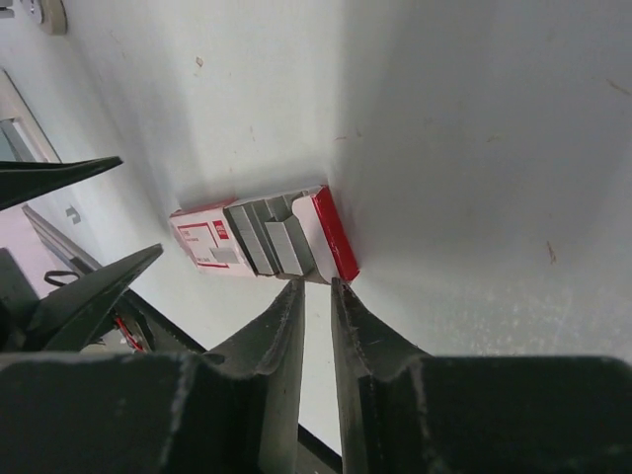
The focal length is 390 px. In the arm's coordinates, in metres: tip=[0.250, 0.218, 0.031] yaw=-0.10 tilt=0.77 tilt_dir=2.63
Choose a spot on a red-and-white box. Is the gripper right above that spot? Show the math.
Red-and-white box: at (202, 231)
Going straight down, the gripper lands at: (326, 277)
Error right in the image ~ -0.080 m
Error up in the image ~ -0.010 m (measured parallel to the ground, though from here the point appears above the landing spot)
Image right, in the arm's axes = (cos(yaw), sin(yaw)) = (cos(-0.10), sin(-0.10)) = (0.995, -0.100)
Image up, in the arm's axes = (-sin(yaw), cos(yaw)) = (0.100, 0.995)
Move = error right * image right + error up * image up = -0.080 * (0.995, -0.100) + (-0.010) * (0.100, 0.995) = (-0.081, -0.002) m
New position = tip + move = (0.250, 0.218) + (-0.081, -0.002) = (0.169, 0.216) m
Distance to move = sqrt((-0.081)**2 + (-0.002)**2) = 0.081 m
Lined up (within 0.02 m)? 0.081 >= 0.02, so no
